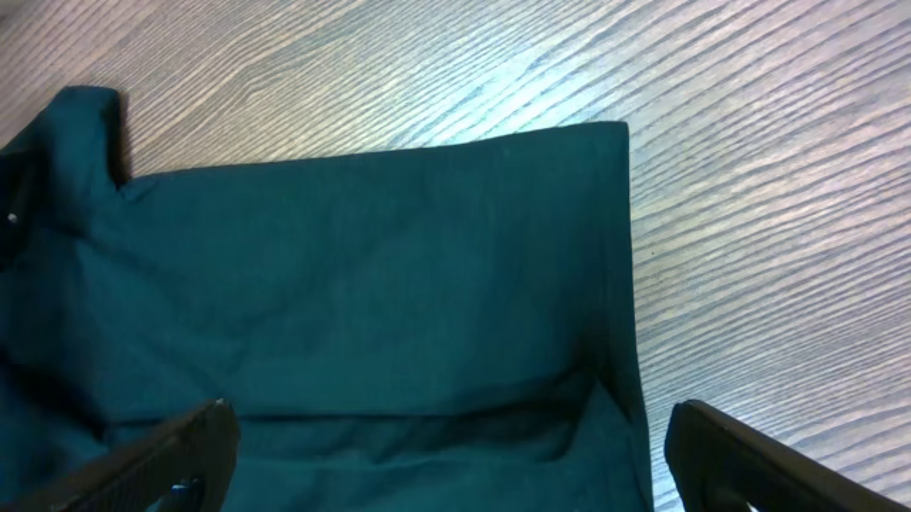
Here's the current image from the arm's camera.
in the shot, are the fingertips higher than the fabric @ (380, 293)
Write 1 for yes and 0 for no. 0.
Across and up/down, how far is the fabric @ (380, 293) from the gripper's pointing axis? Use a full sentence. The alignment correction needed for the fabric @ (380, 293) in the end effector's frame is 2.0 inches left and 3.6 inches down.
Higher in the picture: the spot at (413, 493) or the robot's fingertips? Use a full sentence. In the picture, the robot's fingertips appear higher than the spot at (413, 493).
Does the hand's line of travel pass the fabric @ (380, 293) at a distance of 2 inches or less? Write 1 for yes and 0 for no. 0
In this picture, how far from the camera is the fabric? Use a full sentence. The fabric appears at a camera distance of 12.9 inches.
